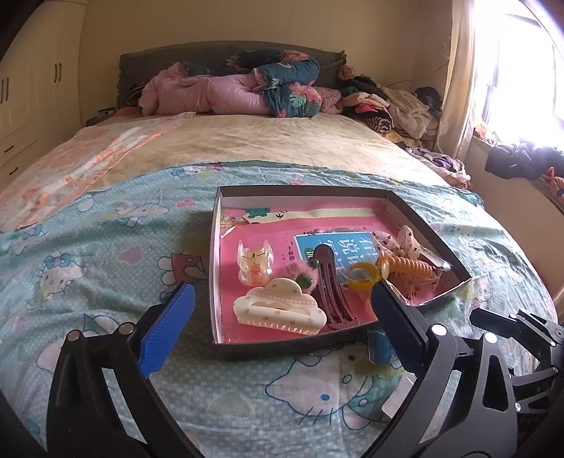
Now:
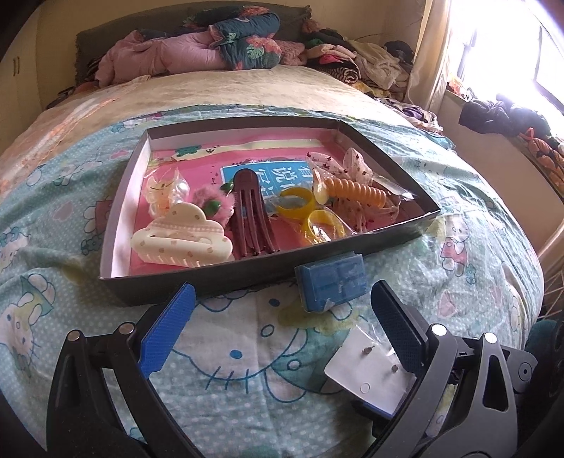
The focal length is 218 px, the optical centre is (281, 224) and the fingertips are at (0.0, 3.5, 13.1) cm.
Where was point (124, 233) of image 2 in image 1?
[217, 295]
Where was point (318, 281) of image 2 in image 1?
[387, 343]
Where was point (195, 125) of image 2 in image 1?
[265, 189]
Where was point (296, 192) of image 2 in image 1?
[362, 265]
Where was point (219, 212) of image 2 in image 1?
[311, 286]
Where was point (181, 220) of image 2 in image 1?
[280, 292]
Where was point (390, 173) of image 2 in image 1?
[432, 244]
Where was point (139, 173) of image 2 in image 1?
[217, 232]
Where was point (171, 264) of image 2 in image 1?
[268, 327]
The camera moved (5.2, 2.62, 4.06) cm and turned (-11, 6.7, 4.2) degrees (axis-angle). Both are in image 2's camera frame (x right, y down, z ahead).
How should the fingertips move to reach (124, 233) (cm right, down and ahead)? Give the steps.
Same point in image 1: (217, 295)
Lens distortion: too large to triangulate
Depth by eye ≈ 14.3 cm
Right of the camera ≈ -12.7 cm
Down from the camera ≈ 0.7 cm
From the fingertips = (right, down, depth) − fingertips = (-12.7, 0.7, 14.3) − (0.0, 3.5, 13.1) = (-12.7, -2.8, 1.2) cm
Between the fingers? no
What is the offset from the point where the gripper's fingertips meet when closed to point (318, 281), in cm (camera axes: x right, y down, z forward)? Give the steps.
Same point in image 1: (387, 343)
Lens distortion: too large to triangulate
Depth by eye ≈ 12.4 cm
Right of the camera ≈ 2.2 cm
Down from the camera ≈ 3.4 cm
From the fingertips = (right, down, depth) − fingertips = (2.2, 3.4, 12.4) − (0.0, 3.5, 13.1) = (2.2, -0.1, -0.7) cm
Between the fingers? maybe
